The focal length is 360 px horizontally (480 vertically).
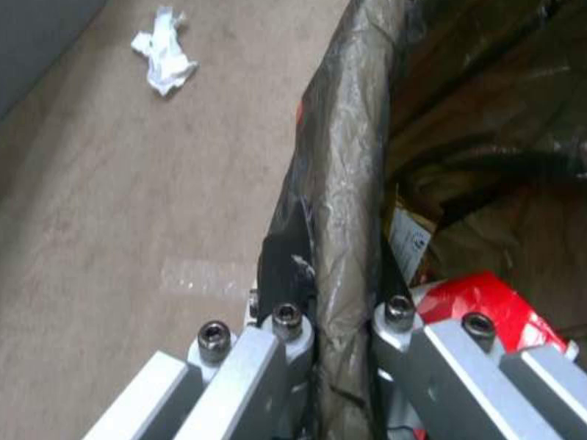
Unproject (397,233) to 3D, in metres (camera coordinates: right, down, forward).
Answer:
(0.082, 0.008, 0.289)

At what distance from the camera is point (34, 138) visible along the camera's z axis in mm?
666

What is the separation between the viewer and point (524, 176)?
0.872ft

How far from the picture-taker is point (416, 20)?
0.126m

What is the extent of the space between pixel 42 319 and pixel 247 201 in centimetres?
33.7

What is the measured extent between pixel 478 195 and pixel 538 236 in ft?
0.182

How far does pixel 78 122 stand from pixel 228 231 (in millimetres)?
378

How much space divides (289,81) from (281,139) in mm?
121

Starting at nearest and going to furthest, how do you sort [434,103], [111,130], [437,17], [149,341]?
[437,17]
[434,103]
[149,341]
[111,130]

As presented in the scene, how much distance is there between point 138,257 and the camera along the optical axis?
0.552 metres

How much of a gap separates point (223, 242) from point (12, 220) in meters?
0.375

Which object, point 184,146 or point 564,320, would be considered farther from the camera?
point 184,146

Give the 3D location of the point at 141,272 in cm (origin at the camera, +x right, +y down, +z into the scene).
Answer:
(-23.6, 6.1, 54.1)

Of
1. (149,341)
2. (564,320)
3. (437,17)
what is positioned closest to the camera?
(437,17)

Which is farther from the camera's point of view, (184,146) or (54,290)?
(184,146)

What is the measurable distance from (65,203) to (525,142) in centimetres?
65.3

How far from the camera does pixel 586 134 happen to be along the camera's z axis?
224 millimetres

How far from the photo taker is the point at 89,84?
2.400ft

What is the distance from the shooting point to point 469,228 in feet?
1.082

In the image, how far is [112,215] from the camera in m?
0.588

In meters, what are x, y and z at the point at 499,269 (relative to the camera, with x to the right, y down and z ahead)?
(0.179, 0.033, 0.322)

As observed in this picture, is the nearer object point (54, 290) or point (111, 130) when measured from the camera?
point (54, 290)

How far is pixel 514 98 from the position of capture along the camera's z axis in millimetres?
223
